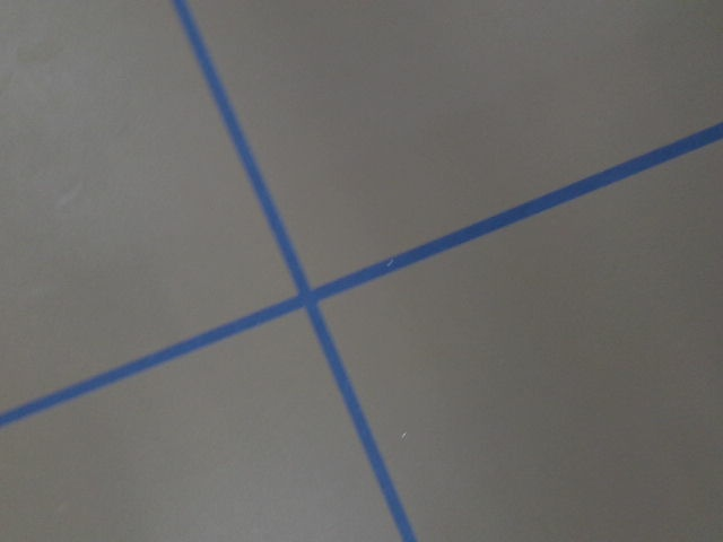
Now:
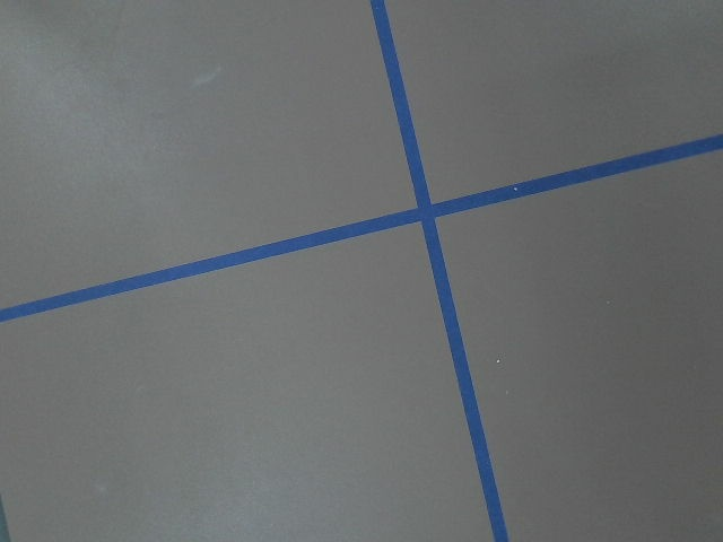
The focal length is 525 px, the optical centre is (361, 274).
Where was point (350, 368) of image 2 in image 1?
[261, 464]
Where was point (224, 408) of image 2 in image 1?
[145, 522]
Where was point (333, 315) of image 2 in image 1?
[235, 414]
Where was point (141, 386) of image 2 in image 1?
[61, 512]
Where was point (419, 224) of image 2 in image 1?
[303, 310]
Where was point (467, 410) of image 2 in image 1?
[381, 488]
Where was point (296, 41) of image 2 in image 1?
[149, 146]
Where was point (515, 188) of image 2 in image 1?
[391, 260]
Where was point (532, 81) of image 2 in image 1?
[388, 152]
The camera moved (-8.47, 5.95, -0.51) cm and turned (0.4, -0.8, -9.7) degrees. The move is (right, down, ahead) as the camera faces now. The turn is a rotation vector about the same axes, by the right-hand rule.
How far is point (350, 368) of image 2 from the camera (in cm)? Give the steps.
Same point in image 1: (261, 464)
Lens distortion: small
Without the rotation = (261, 464) rotated by (-0.4, 0.8, 9.7) degrees = (237, 449)
Disparity in x = 237 − 350 = -113 px
Pixels from centre = 237 − 361 = -124 px
Depth = (focal length × move right − pixels from centre × move ahead) / disparity = (525 × (-8.47) − (-124) × (-0.51)) / (-113) = (-4446.75 − 63.24) / (-113) = -4509.99 / (-113) = 39.9 cm
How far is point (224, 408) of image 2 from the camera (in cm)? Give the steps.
Same point in image 1: (145, 522)
Lens distortion: small
Without the rotation = (145, 522) rotated by (-0.4, 0.8, 9.7) degrees = (114, 486)
Disparity in x = 114 − 224 = -110 px
Pixels from centre = 114 − 361 = -247 px
Depth = (focal length × move right − pixels from centre × move ahead) / disparity = (525 × (-8.47) − (-247) × (-0.51)) / (-110) = (-4446.75 − 125.97) / (-110) = -4572.72 / (-110) = 41.6 cm
